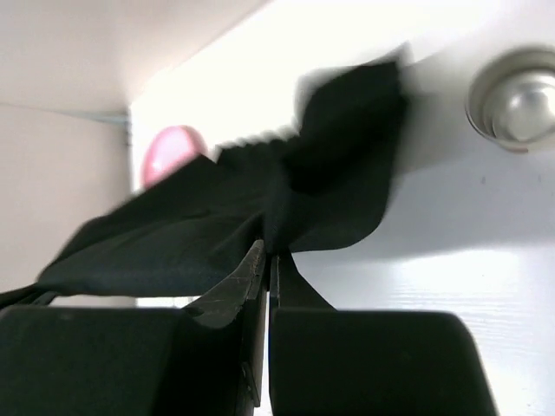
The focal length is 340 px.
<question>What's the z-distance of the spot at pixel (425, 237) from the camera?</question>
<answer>38.2 centimeters</answer>
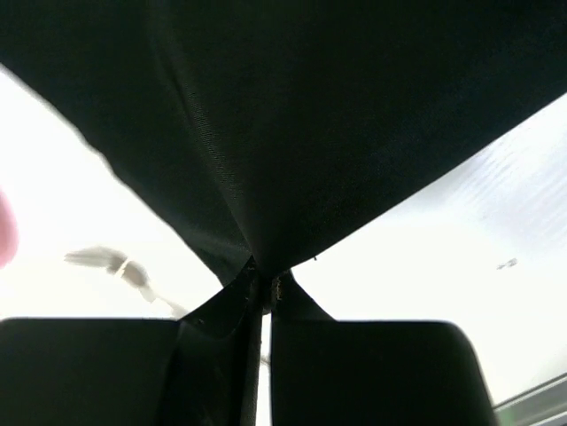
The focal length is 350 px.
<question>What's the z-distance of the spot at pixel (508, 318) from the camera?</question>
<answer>19.9 centimeters</answer>
